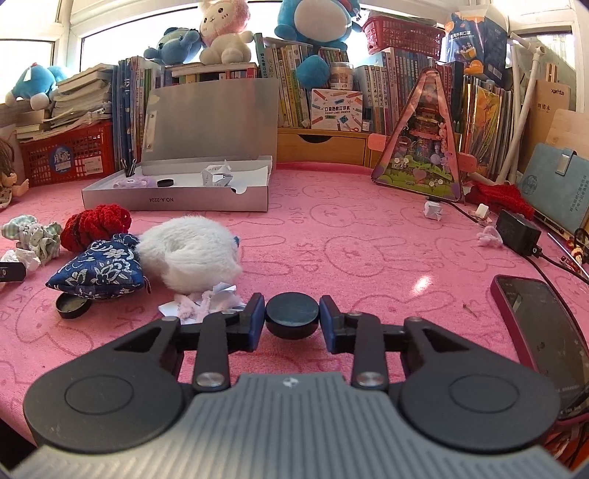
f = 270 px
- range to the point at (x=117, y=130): 21.0 inches
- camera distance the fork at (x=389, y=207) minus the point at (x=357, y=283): not in this picture
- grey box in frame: yes
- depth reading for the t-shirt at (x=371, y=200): no t-shirt visible
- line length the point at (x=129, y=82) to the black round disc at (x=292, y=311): 25.9 inches
